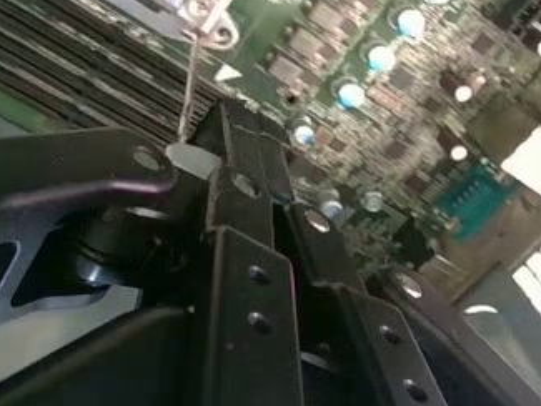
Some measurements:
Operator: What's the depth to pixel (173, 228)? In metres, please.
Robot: 0.11 m
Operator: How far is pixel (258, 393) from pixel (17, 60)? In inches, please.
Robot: 6 in
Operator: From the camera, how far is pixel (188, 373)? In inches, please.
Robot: 3 in
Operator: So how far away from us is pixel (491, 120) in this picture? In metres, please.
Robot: 0.23 m
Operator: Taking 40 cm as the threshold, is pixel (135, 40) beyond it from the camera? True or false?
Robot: false
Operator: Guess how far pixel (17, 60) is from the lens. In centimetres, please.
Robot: 20 cm
